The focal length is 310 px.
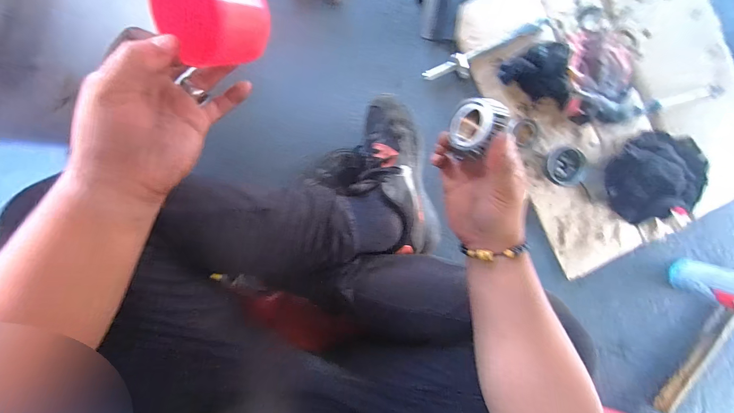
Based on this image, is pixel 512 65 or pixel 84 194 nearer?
pixel 84 194

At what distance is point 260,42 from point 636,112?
0.655 meters

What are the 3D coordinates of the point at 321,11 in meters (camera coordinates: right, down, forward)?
(-0.080, -0.343, 0.544)

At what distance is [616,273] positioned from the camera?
0.619 meters

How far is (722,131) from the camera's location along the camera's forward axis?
23.58 inches

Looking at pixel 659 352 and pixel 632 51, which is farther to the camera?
pixel 659 352

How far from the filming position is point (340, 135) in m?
0.585

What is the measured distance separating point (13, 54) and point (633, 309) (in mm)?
971

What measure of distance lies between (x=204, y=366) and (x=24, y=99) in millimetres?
311

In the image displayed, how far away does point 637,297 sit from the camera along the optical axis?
2.059 feet

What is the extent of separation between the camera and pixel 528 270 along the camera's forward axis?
1.032ft

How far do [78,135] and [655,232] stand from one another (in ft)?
2.835

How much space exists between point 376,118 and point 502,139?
0.288m

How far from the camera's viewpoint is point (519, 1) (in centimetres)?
56.4

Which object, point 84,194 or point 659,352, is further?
point 659,352

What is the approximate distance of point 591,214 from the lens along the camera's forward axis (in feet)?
1.987

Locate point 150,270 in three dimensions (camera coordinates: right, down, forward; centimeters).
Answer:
(-22.7, 6.7, 32.5)

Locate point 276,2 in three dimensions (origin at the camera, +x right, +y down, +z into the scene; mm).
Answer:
(-154, -349, 528)

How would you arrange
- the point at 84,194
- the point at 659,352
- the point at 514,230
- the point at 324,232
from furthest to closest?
the point at 659,352 > the point at 324,232 > the point at 514,230 > the point at 84,194

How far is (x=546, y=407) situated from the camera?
1.012 ft

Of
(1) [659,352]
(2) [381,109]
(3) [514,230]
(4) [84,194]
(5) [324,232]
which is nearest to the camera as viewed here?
(4) [84,194]

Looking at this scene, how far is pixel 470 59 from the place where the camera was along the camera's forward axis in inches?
22.34

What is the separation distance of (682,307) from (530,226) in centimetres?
34.2
